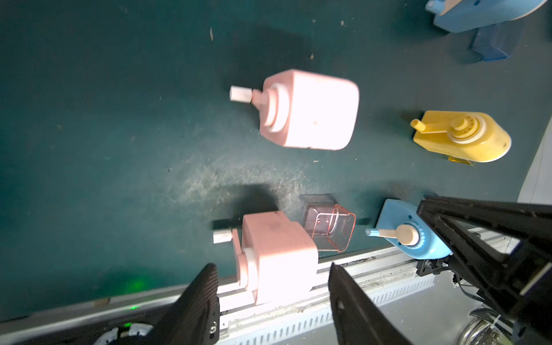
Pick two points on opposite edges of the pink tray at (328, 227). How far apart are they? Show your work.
Physical size ≈ 7.1 cm
Opposite edges: (327, 250), (331, 205)
Size in pixels = √((331 − 327)² + (250 − 205)²) = 45 px
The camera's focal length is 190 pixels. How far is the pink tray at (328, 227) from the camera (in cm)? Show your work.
Depth = focal length × physical size ÷ size in pixels = 190 × 7.1 ÷ 45 = 30.0 cm
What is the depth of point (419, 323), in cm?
47.7
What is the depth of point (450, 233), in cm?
16.2
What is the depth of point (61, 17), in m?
0.137
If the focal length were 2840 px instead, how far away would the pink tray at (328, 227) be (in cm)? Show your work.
Depth = focal length × physical size ÷ size in pixels = 2840 × 7.1 ÷ 45 = 448.1 cm
